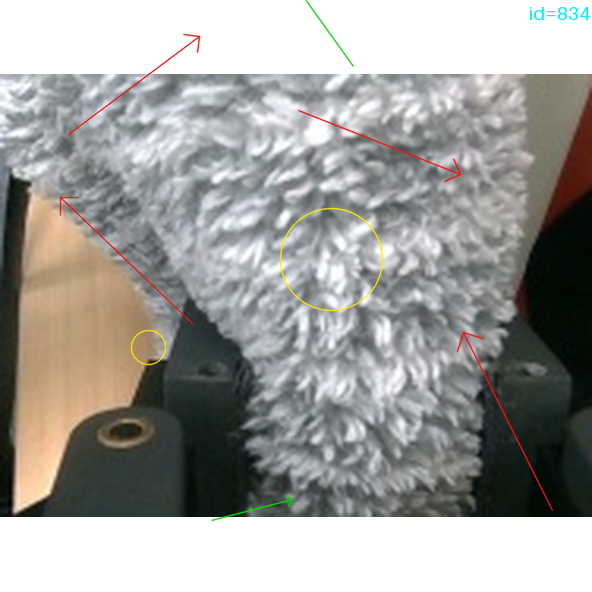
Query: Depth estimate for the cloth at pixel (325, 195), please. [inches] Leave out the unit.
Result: 2.9
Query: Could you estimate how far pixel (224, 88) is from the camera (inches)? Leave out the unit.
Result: 2.9
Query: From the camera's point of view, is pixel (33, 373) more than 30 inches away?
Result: No
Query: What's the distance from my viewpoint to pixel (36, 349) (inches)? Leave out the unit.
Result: 14.4
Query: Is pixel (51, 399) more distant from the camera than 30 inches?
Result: No
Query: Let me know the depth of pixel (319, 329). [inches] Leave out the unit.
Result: 3.1
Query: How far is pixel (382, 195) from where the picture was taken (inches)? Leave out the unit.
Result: 2.9
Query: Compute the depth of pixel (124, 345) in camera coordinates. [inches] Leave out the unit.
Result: 13.9
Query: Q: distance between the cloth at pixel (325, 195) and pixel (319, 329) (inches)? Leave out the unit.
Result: 0.6
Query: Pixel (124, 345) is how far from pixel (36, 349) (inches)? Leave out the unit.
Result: 2.1
